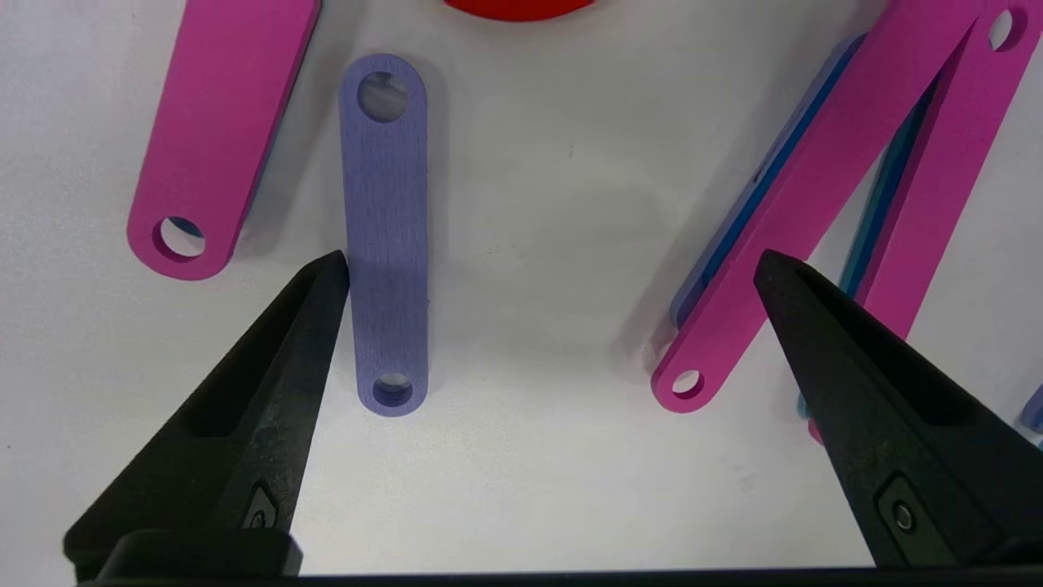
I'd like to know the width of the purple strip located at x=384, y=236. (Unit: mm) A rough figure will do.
18
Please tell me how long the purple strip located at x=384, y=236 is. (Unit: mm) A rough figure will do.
86
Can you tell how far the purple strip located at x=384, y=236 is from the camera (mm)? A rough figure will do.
119
